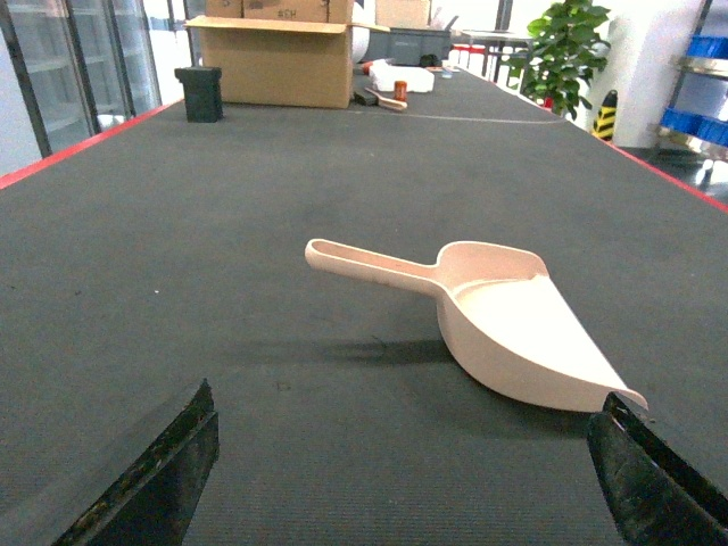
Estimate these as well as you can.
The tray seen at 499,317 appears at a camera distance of 48.2 centimeters.
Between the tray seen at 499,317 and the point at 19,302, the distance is 50.6 centimeters.
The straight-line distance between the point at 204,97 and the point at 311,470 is 113.8 centimeters.
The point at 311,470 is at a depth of 32.0 centimeters.
